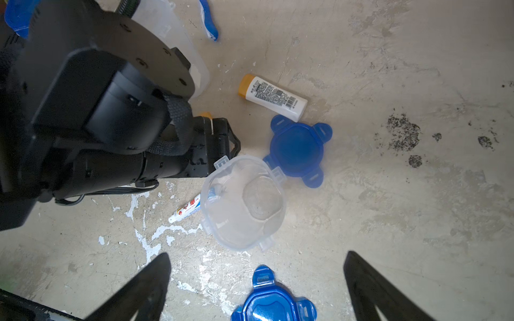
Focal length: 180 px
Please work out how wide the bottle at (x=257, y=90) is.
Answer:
around 4 centimeters
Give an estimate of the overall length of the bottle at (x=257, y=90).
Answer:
around 12 centimeters
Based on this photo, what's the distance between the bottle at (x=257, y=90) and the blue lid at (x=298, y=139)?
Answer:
around 10 centimeters
